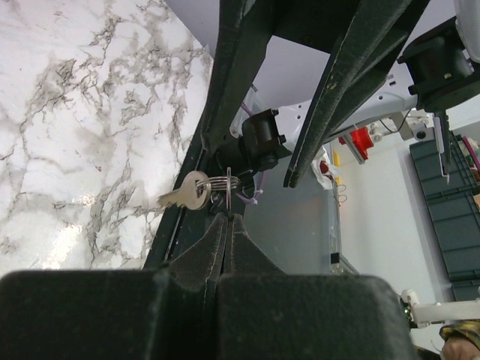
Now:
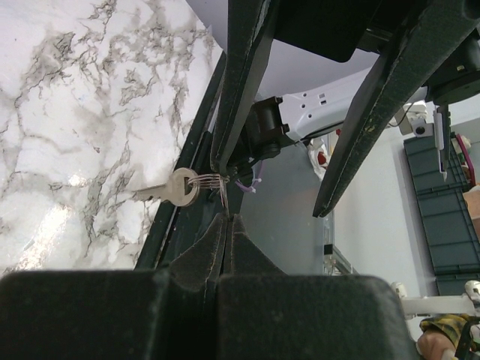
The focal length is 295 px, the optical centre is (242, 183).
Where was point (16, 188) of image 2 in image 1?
[22, 208]
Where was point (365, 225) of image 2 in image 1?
[375, 232]
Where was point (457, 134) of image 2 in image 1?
[463, 137]
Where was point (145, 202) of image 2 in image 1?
[146, 217]
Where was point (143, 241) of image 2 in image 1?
[146, 255]
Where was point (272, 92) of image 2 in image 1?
[271, 105]
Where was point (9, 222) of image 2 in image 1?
[15, 241]
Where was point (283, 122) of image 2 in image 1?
[280, 133]
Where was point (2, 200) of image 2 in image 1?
[8, 220]
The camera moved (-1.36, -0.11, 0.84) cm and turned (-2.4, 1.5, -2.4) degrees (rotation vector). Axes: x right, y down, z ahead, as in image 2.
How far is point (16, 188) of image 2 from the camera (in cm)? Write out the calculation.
Same point in image 1: (22, 208)
Lens distortion: small
Corrected for the turn = (22, 208) rotated by (2.4, -1.5, 2.4) degrees = (10, 186)
Parallax in x = 10 - 16 = -6 px, too small to triangulate
Depth ~ 27.7 cm
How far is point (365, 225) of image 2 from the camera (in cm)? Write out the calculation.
Same point in image 1: (375, 232)
Lens distortion: small
Corrected for the turn = (375, 232) rotated by (2.4, -1.5, 2.4) degrees = (363, 224)
Parallax in x = 363 - 365 = -2 px, too small to triangulate
Depth ~ 234.9 cm
